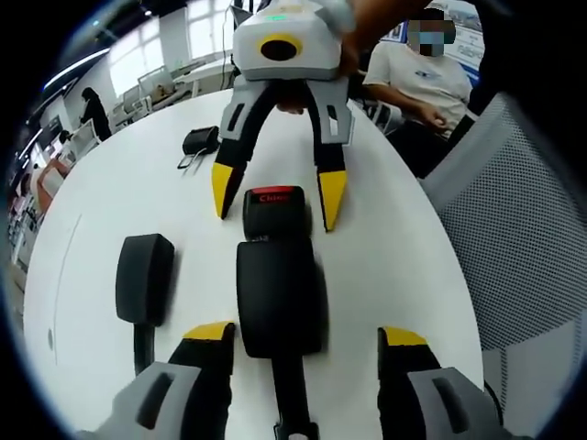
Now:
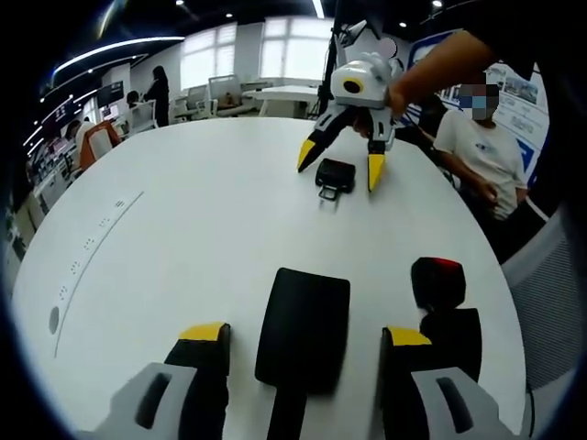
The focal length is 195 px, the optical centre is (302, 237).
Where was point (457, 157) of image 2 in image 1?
[393, 87]
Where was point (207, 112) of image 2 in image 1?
[145, 109]
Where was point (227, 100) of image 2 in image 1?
[160, 92]
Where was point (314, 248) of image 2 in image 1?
[169, 207]
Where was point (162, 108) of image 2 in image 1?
[101, 123]
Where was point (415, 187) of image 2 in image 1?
[302, 119]
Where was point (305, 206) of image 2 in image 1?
[174, 174]
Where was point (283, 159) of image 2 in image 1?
[173, 138]
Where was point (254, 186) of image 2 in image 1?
[144, 173]
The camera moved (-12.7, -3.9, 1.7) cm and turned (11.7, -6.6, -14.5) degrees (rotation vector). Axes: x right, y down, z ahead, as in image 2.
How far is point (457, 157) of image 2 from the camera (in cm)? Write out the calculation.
Match in image 1: (393, 87)
Lens distortion: too large to triangulate
Depth by eye ≈ 68.7 cm
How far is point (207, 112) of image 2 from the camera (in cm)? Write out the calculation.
Match in image 1: (145, 109)
Lens distortion: too large to triangulate
Depth by eye ≈ 177.2 cm
